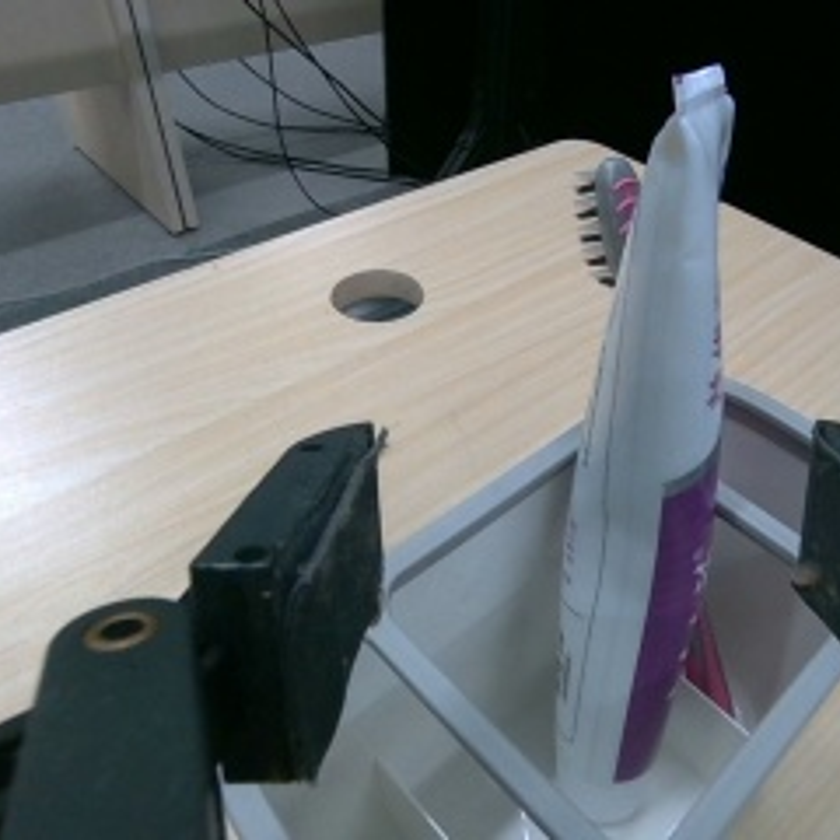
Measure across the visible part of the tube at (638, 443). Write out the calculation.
True size ≈ 2.8 cm
Edge pixels: (581, 438), (720, 451)
Apparent size = sqrt((720 - 581)^2 + (451 - 438)^2) = 140 px
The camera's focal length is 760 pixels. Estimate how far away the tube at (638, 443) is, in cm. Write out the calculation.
Distance = focal length * true size / apparent size = 760 * 2.8 / 140 = 15.2 cm
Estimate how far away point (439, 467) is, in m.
0.324
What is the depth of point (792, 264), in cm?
46.3
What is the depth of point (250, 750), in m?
0.073
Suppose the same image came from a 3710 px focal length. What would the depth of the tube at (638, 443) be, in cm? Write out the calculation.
Distance = focal length * true size / apparent size = 3710 * 2.8 / 140 = 74.2 cm
